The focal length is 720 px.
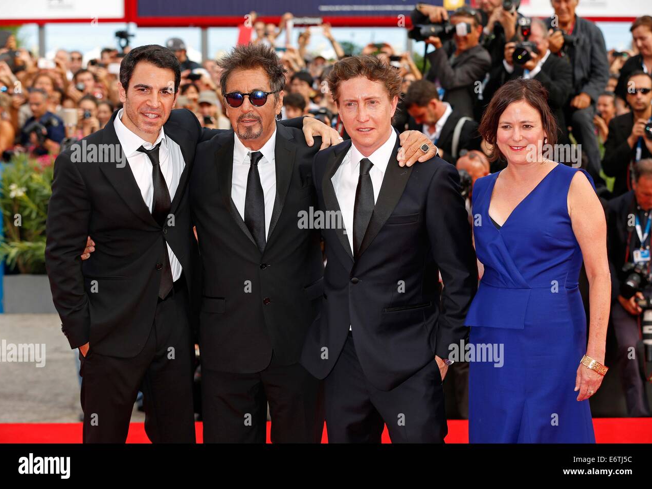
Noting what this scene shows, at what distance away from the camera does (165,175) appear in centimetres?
305

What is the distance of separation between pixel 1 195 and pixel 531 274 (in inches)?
245

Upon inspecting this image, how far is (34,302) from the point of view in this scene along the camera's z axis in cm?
754

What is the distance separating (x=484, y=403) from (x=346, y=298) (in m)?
0.69

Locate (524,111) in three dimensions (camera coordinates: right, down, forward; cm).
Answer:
(76, -51, 274)

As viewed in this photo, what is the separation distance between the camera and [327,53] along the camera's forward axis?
12086 millimetres

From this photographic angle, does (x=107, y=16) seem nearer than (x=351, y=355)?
No

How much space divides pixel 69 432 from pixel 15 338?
325 centimetres

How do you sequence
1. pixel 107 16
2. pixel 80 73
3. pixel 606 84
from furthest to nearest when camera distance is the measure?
1. pixel 107 16
2. pixel 80 73
3. pixel 606 84

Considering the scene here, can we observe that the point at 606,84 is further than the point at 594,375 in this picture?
Yes

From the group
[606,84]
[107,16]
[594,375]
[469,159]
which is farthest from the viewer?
[107,16]

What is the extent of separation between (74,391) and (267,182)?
11.7 ft

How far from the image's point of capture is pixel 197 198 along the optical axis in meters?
3.06

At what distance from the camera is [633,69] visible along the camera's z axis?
19.9ft

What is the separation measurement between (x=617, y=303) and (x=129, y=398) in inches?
128

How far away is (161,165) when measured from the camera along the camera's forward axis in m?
3.05

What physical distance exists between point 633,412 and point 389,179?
9.54 ft

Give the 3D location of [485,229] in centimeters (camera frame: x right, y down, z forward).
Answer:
(63, -6, 285)

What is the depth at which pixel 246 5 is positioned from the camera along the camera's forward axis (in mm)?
18076

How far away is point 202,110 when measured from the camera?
8077 millimetres

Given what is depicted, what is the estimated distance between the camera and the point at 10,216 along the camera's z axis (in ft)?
24.4

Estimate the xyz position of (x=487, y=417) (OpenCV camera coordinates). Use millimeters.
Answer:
(637, 682, 2841)

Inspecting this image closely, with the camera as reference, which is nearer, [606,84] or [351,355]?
[351,355]
